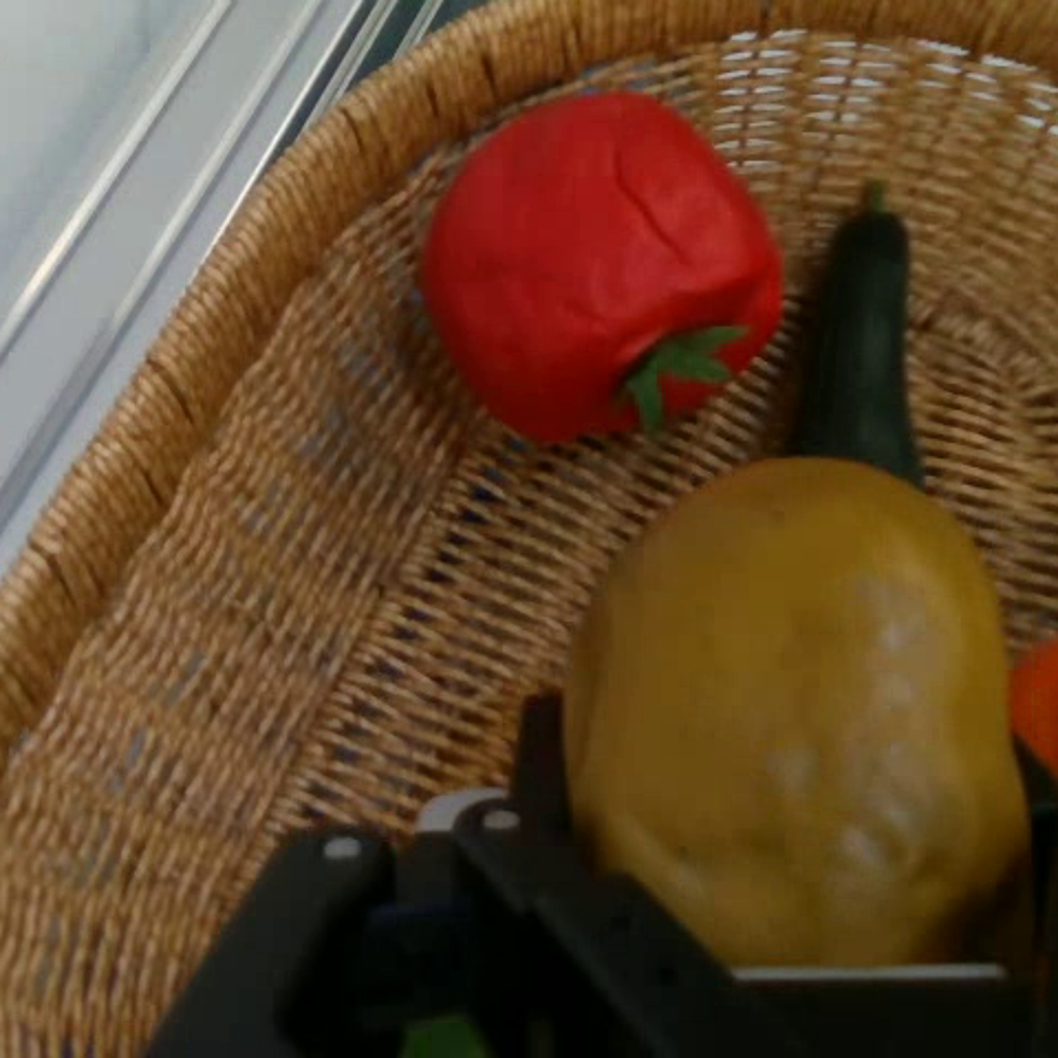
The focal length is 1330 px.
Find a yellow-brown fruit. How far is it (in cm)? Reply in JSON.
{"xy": [803, 717], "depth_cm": 13.6}
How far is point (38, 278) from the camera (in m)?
0.392
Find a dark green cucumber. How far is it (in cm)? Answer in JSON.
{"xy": [862, 331], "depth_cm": 30.6}
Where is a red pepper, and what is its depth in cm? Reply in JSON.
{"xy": [600, 254], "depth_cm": 26.9}
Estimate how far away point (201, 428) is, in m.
0.278
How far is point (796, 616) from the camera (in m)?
0.140
